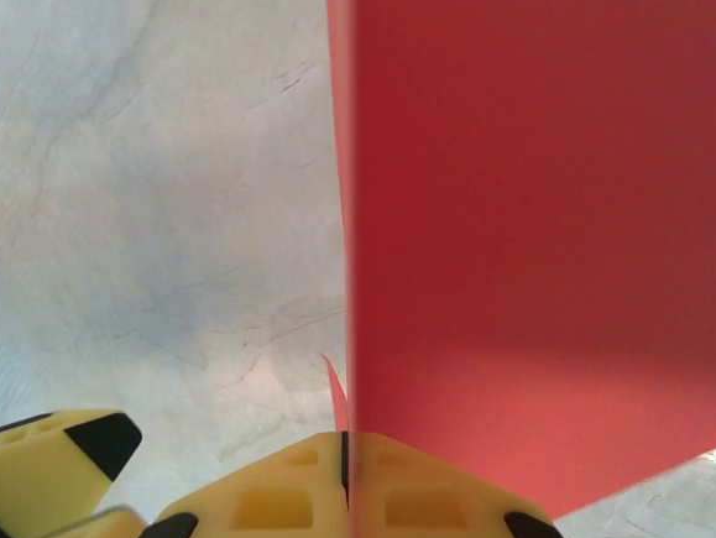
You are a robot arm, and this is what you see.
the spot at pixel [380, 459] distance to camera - 79 mm
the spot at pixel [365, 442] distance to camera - 84 mm
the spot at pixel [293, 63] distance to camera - 164 mm
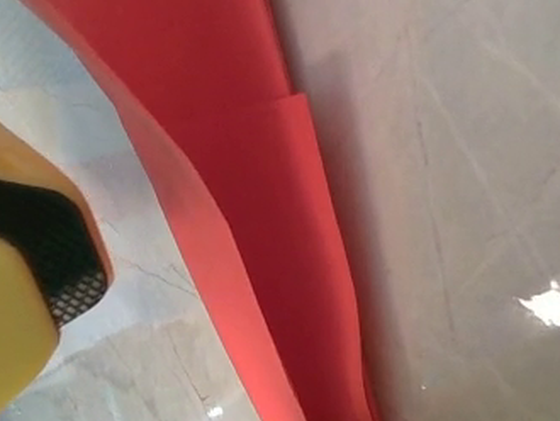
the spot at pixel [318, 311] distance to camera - 82 mm
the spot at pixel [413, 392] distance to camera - 77 mm
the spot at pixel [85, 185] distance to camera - 158 mm
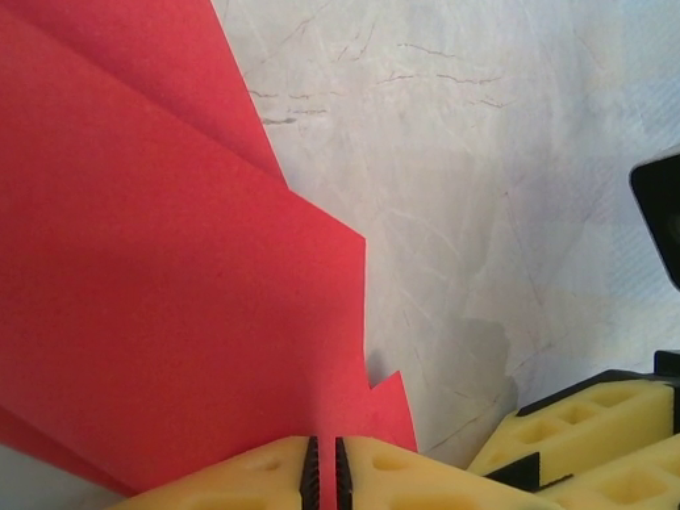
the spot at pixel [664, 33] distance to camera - 235 mm
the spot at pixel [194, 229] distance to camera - 75 mm
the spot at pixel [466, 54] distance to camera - 128 mm
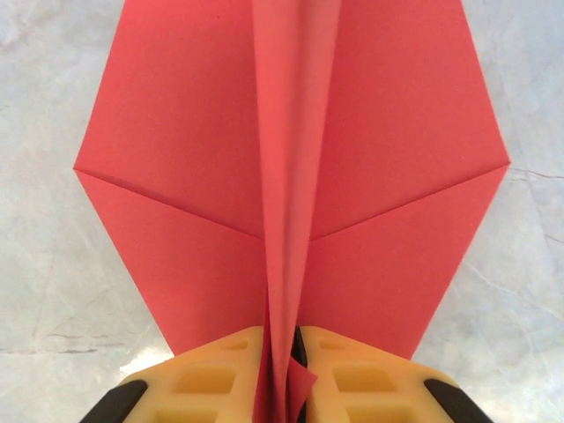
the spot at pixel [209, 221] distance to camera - 84 mm
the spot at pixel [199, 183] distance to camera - 82 mm
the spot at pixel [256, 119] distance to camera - 80 mm
